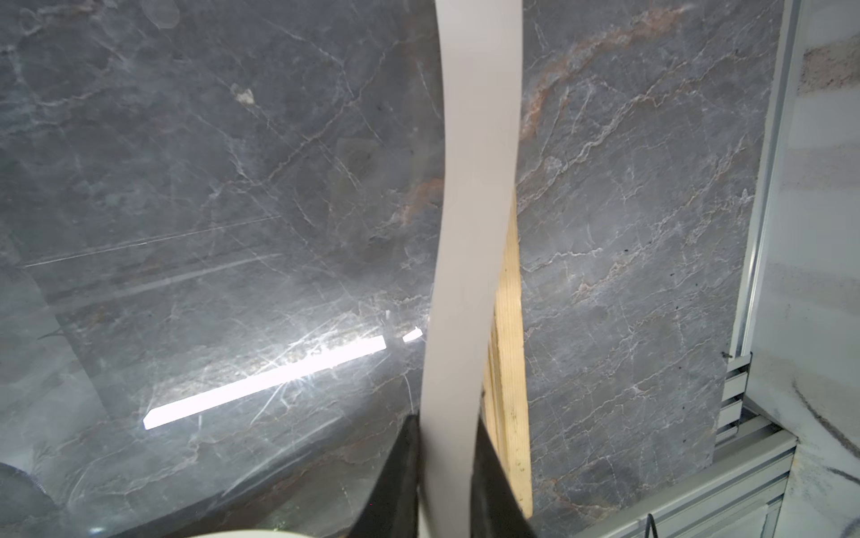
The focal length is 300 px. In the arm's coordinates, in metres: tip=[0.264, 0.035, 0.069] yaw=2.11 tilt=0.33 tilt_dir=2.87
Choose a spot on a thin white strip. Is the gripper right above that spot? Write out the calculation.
Thin white strip: at (195, 404)
Going straight down, the gripper lands at: (408, 335)
Error right in the picture ≈ -0.095 m
Error up in the picture ≈ -0.018 m
Picture right, in the arm's axes = (cos(yaw), sin(yaw)) = (cos(2.11), sin(2.11)) = (-0.513, 0.858)
Picture up, in the arm's axes = (-sin(yaw), cos(yaw)) = (-0.858, -0.513)
Move = error right × picture right + error up × picture up = -0.095 × (-0.513, 0.858) + (-0.018) × (-0.858, -0.513) = (0.064, -0.072) m
Goal = tip + move = (0.264, 0.035) + (0.064, -0.072) = (0.328, -0.037) m
Length of the move = √(0.064² + (-0.072)²) = 0.096 m
Lined up (within 0.02 m)? 0.096 ≥ 0.02, so no
